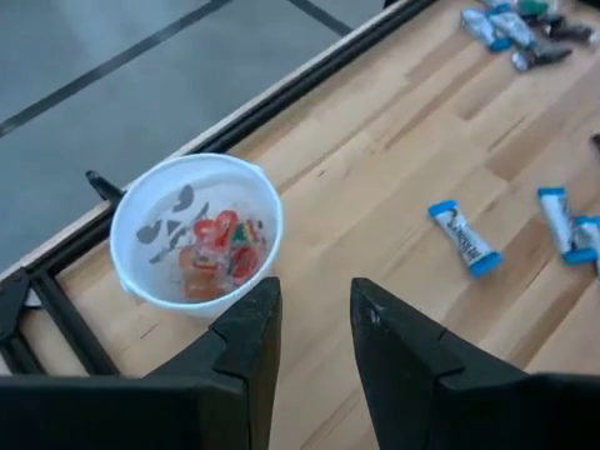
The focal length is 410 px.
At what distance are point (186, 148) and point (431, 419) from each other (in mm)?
497

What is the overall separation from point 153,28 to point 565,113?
192.8 centimetres

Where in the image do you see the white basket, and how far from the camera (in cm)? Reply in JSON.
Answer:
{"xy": [196, 238], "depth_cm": 41.4}

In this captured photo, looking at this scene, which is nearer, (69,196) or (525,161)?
(525,161)

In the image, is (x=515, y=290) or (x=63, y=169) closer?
(x=515, y=290)

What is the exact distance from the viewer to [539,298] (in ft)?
1.431

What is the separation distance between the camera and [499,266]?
0.452 m

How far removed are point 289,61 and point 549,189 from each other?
155.0 centimetres

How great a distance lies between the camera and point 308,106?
0.554m

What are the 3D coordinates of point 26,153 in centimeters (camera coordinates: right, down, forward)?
(-110.5, -29.1, 157.7)

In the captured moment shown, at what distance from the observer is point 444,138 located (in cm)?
53.3

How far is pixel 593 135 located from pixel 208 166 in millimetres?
494

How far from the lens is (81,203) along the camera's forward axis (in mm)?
1470

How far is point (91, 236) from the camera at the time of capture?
1.469ft

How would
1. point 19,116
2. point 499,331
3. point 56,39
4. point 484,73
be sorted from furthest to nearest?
1. point 56,39
2. point 19,116
3. point 484,73
4. point 499,331

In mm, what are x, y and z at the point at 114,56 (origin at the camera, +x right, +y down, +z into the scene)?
(-865, -783, 1840)

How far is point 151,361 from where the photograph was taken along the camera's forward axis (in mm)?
399

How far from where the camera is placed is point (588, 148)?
527 millimetres
